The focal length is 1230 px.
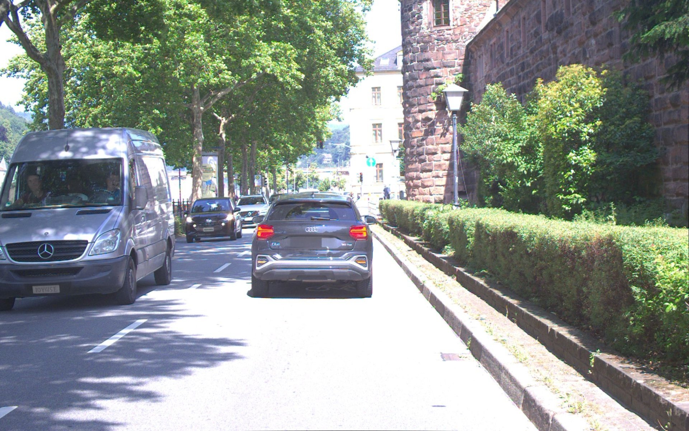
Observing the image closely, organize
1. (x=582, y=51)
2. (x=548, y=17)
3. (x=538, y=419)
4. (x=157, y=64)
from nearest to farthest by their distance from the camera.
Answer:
1. (x=538, y=419)
2. (x=582, y=51)
3. (x=548, y=17)
4. (x=157, y=64)

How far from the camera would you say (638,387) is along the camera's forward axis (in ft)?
25.4

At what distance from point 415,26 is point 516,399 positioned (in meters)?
57.4

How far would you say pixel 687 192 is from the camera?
2802 centimetres

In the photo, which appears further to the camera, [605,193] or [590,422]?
[605,193]

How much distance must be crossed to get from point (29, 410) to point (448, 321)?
7.10 meters

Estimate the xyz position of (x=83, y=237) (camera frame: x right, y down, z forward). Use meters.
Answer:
(-3.53, 0.35, 16.74)

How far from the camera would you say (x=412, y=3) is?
66.1 meters

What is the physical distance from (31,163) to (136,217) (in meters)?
2.14

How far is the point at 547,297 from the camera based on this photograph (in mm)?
13201

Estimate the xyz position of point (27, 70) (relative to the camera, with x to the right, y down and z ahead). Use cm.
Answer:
(-1619, -719, 6317)

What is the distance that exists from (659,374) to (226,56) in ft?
172

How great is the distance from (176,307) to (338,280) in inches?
94.1

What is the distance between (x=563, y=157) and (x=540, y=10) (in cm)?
1641

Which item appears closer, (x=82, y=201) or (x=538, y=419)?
(x=538, y=419)

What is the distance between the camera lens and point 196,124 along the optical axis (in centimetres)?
6322

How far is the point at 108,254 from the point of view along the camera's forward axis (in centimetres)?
1675

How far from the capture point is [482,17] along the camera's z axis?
62.3 m

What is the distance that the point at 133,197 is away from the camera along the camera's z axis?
18.5 meters

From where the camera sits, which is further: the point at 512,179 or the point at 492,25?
the point at 492,25

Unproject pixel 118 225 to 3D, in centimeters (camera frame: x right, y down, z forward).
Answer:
(-310, 20, 1699)

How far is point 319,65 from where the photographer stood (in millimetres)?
68602

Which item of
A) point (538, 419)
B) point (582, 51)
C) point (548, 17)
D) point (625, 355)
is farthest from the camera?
point (548, 17)
